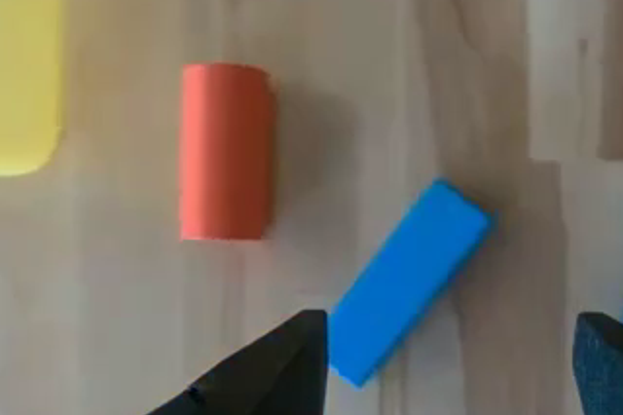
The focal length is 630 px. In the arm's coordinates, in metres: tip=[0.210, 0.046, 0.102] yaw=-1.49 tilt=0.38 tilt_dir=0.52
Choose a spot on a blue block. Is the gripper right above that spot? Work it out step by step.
Blue block: pixel (442, 228)
Where the gripper would land: (490, 286)
Offset right in the image ≈ -0.014 m
Offset up in the image ≈ 0.020 m
Image right, in the arm's axes = (cos(yaw), sin(yaw)) = (cos(-1.49), sin(-1.49)) = (0.081, -0.997)
Image up, in the arm's axes = (-sin(yaw), cos(yaw)) = (0.997, 0.081)
Move = offset right · image right + offset up · image up = -0.014 · (0.081, -0.997) + 0.020 · (0.997, 0.081) = (0.019, 0.016) m
New position = tip + move = (0.210, 0.046) + (0.019, 0.016) = (0.229, 0.062) m
Distance to move = √(0.019² + 0.016²) = 0.025 m
Lined up (within 0.02 m)? 0.025 ≥ 0.02, so no
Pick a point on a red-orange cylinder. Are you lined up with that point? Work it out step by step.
Red-orange cylinder: pixel (230, 100)
Where the gripper would land: (490, 286)
Offset right in the image ≈ -0.084 m
Offset up in the image ≈ 0.063 m
Image right, in the arm's axes = (cos(yaw), sin(yaw)) = (cos(-1.49), sin(-1.49)) = (0.081, -0.997)
Image up, in the arm's axes = (-sin(yaw), cos(yaw)) = (0.997, 0.081)
Move = offset right · image right + offset up · image up = -0.084 · (0.081, -0.997) + 0.063 · (0.997, 0.081) = (0.056, 0.089) m
New position = tip + move = (0.210, 0.046) + (0.056, 0.089) = (0.266, 0.135) m
Distance to move = √(0.056² + 0.089²) = 0.105 m
Lined up (within 0.02 m)? 0.105 ≥ 0.02, so no
